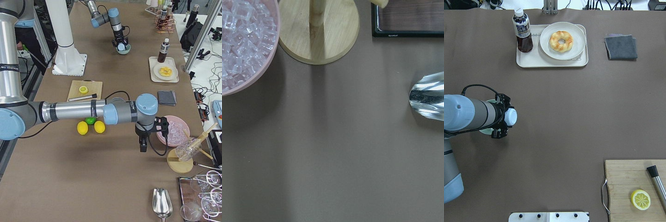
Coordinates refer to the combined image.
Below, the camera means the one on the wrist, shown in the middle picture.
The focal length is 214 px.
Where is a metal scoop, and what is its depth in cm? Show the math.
Position in the image: (435, 97)
Endpoints: (431, 74), (431, 118)
Size in the image = 118 − 74 = 44 px
Actual size ≈ 7.5 cm
Depth = focal length × actual size / size in the image = 214 × 7.5 / 44 = 36.5 cm
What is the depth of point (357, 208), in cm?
35.9
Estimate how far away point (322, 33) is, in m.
0.37
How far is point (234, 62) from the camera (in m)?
0.31
